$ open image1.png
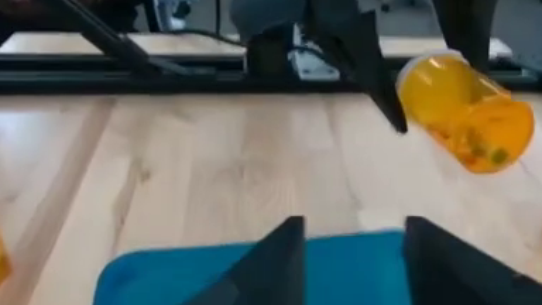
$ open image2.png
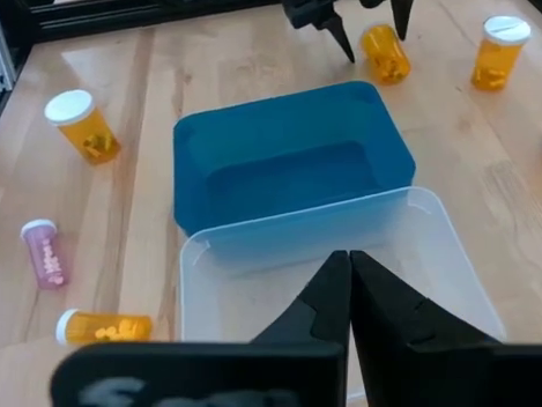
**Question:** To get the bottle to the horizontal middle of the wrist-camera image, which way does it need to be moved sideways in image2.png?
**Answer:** Right

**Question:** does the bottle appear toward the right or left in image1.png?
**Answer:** Right

